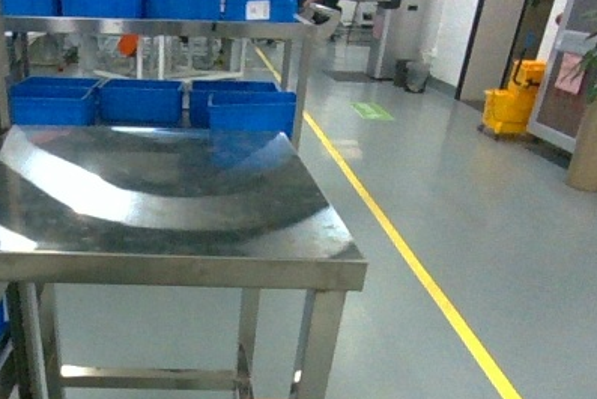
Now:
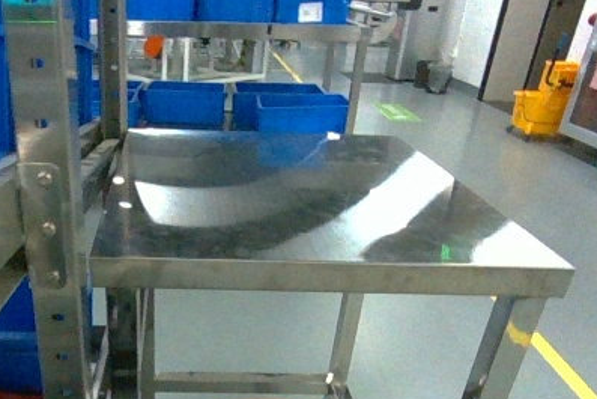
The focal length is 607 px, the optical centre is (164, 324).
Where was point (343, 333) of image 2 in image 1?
[245, 329]
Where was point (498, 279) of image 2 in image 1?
[298, 272]
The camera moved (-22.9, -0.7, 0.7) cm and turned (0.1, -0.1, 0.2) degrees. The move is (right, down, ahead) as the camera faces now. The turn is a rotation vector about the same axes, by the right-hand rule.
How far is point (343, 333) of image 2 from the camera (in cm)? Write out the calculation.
Same point in image 1: (245, 329)
Lens distortion: small
Without the rotation = (245, 329) rotated by (-0.1, 0.1, -0.2) degrees = (246, 330)
Parallax in x = 246 - 343 = -97 px
Pixels from centre = 246 - 164 = 82 px
Depth = (focal length × move right - pixels from centre × move ahead) / parallax = (607 × (-22.9) - 82 × 0.7) / (-97) = (-13900.3 - 57.4) / (-97) = -13957.7 / (-97) = 143.9 cm
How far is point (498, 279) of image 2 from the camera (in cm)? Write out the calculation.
Same point in image 1: (298, 272)
Lens distortion: small
Without the rotation = (298, 272) rotated by (-0.1, 0.1, -0.2) degrees = (299, 273)
Parallax in x = 299 - 498 = -199 px
Pixels from centre = 299 - 164 = 135 px
Depth = (focal length × move right - pixels from centre × move ahead) / parallax = (607 × (-22.9) - 135 × 0.7) / (-199) = (-13900.3 - 94.5) / (-199) = -13994.8 / (-199) = 70.3 cm
